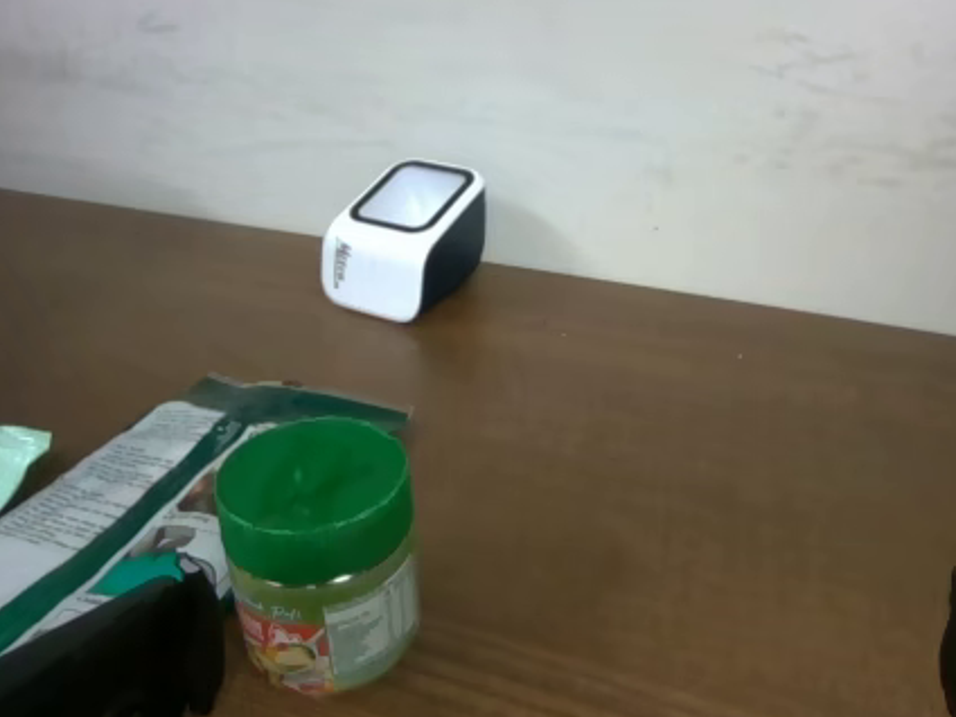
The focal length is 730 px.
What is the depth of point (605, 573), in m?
0.338
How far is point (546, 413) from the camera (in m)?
0.453
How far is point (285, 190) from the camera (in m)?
0.685
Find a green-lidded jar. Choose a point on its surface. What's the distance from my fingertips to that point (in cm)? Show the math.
Where the fingertips would meet: at (560, 624), depth ≈ 9.5 cm
Green-lidded jar: at (314, 483), depth ≈ 25.3 cm
Forward = object depth - fingertip depth = 25.3 - 9.5 = 15.8 cm
Right of the fingertips ≈ -8.5 cm
Down from the fingertips ≈ 0.9 cm
Straight-line distance = sqrt(forward^2 + right^2 + down^2) = sqrt(15.8^2 + (-8.5)^2 + 0.9^2) = 18.0 cm
